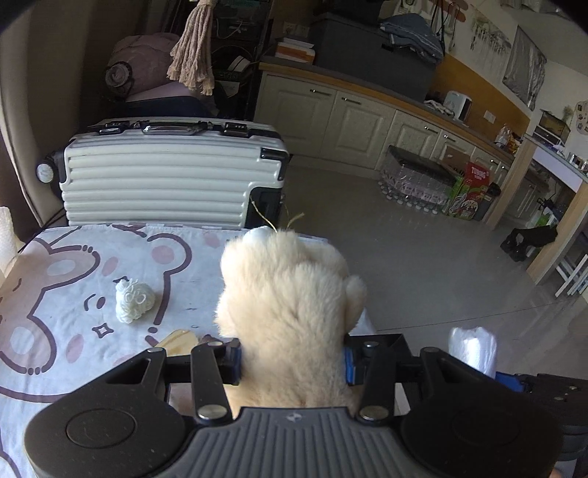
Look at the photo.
> Tell me which of pixel (196, 223) and pixel (257, 380) sits nearer to the lens.
Looks like pixel (257, 380).
> From where the camera sits, does pixel (101, 365) lie nearer than pixel (132, 149)? True or false?
True
> Are the camera and pixel (462, 434) separated by more than 30 millimeters? True or false?
True
